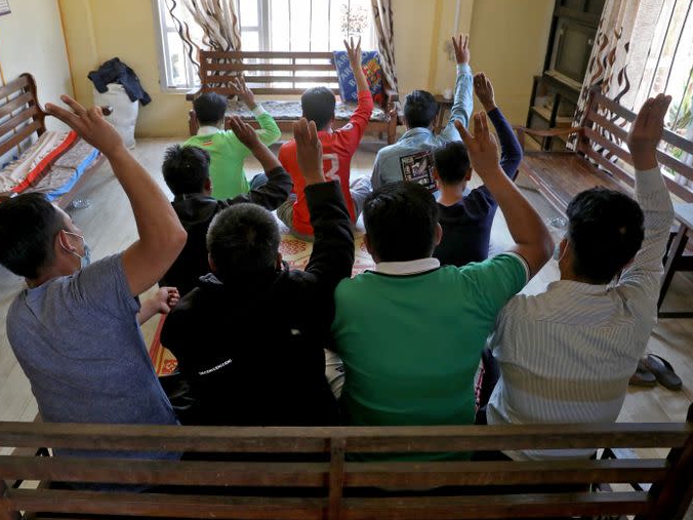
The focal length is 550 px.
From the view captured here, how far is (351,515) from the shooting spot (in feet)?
3.62

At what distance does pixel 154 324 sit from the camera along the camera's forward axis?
274 cm

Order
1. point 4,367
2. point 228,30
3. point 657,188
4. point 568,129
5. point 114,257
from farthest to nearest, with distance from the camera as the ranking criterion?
point 228,30
point 568,129
point 4,367
point 657,188
point 114,257

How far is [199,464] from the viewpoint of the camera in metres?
1.05

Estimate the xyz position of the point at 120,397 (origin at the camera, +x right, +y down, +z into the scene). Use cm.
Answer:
(-51, 31, 124)

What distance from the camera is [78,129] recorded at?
1.14 m

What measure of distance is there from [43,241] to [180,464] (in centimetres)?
58

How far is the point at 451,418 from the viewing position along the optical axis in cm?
132

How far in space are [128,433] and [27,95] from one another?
392cm

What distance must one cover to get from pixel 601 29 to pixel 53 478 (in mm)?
4424

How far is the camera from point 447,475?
42.1 inches

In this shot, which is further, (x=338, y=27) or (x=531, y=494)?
(x=338, y=27)

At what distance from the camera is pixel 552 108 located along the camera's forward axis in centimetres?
505

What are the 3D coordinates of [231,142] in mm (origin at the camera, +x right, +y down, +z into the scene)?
(-601, -614, 2844)

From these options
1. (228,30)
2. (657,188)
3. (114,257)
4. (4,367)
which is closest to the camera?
(114,257)

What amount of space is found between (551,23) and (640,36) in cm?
149

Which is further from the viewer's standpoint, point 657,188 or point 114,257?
point 657,188

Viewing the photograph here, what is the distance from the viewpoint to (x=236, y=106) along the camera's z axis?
4930 millimetres

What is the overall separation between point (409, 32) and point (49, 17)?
3166mm

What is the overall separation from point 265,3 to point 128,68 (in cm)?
139

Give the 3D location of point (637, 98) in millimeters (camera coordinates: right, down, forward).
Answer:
(2169, -1203, 4161)

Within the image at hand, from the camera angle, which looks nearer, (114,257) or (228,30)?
(114,257)

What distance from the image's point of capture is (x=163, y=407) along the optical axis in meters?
1.35
